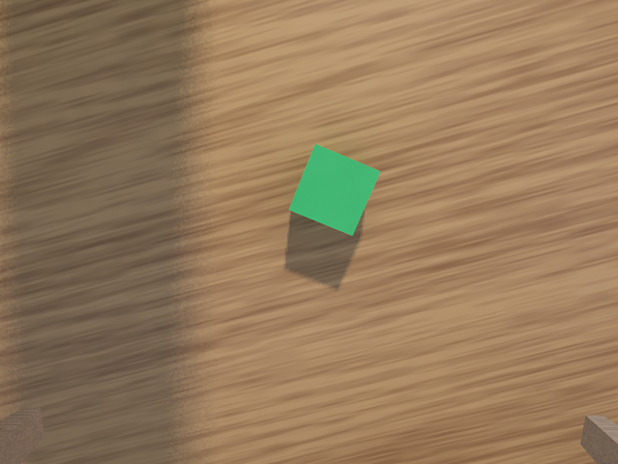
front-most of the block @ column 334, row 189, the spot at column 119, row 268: the block @ column 334, row 189
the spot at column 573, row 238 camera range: 197 millimeters
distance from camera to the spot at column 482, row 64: 182 millimeters
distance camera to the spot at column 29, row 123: 186 millimeters
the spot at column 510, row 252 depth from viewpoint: 198 millimeters
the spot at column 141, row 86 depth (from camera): 183 millimeters
